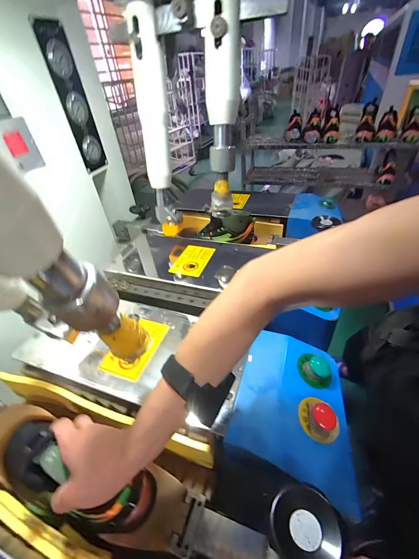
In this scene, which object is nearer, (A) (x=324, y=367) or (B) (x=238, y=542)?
(B) (x=238, y=542)

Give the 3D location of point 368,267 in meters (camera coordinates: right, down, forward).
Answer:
(0.123, -0.009, 0.200)

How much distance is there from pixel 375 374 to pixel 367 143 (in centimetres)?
144.1

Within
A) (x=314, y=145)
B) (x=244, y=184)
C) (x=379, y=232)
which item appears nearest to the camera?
(x=379, y=232)

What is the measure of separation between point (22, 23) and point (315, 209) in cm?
83.4

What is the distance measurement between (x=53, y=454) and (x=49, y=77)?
77.8cm

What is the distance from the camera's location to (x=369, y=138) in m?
1.41

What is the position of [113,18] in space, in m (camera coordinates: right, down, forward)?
(-0.181, -0.493, 0.486)

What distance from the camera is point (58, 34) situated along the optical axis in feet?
2.01

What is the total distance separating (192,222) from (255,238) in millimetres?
229

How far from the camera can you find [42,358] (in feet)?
1.54

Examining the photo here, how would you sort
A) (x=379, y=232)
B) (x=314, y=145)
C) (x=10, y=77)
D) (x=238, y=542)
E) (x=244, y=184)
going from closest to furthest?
(x=379, y=232) → (x=238, y=542) → (x=10, y=77) → (x=314, y=145) → (x=244, y=184)

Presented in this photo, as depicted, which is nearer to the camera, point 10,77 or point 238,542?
point 238,542

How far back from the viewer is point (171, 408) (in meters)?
0.26

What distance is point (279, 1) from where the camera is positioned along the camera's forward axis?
0.42m

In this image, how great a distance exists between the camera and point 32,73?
1.889ft

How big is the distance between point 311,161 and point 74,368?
8.351ft

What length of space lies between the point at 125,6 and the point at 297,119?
131.0 cm

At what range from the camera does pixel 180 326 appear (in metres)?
0.49

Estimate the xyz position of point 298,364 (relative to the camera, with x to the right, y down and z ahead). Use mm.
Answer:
(147, 141, 427)

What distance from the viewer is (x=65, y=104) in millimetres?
663

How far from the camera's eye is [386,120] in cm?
135.0

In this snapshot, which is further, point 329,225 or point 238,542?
point 329,225
